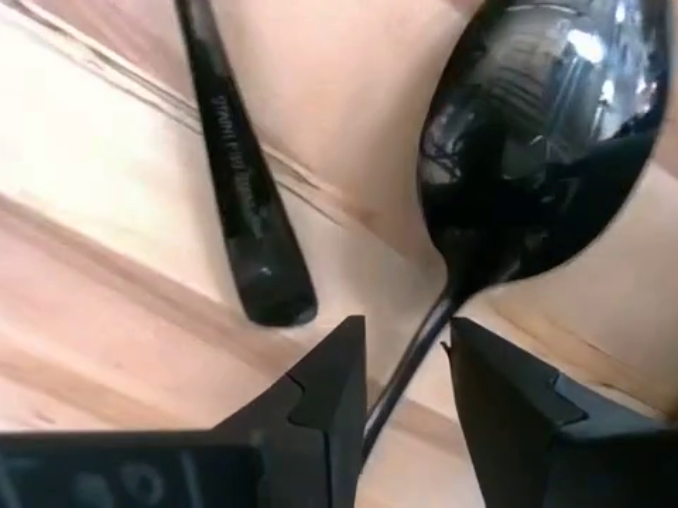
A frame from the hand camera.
(1) I'm trying to figure out if the surface at (36, 216) or the surface at (143, 369) is closer to the camera. Which?
Solution: surface at (36, 216)
(2) Distance from the surface at (36, 216) to the surface at (675, 316) (meters)?
Solution: 0.163
(3) How far away does the surface at (123, 250) sit from the point where this was shot (meters)?
Solution: 0.118
(4) Camera distance of the surface at (341, 209) (meters)?
Solution: 0.108
(5) What is the direct line distance between the surface at (7, 345) and the surface at (376, 333) (meters)?
Solution: 0.104
(6) Report the depth value at the surface at (376, 333). Give it in meters.
Solution: 0.124
